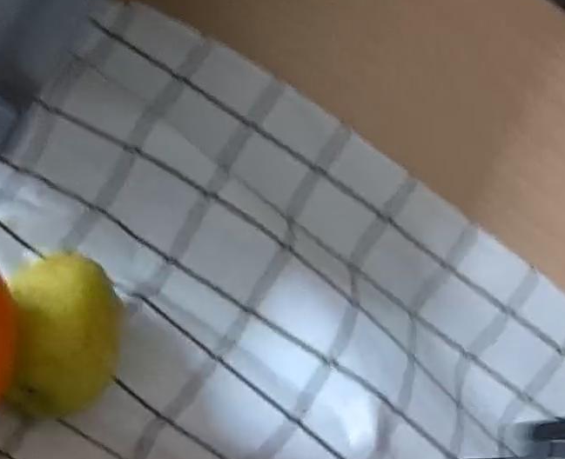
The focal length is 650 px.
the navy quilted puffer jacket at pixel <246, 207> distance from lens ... not visible
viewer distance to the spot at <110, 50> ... 35.2 cm
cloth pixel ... <209, 190>
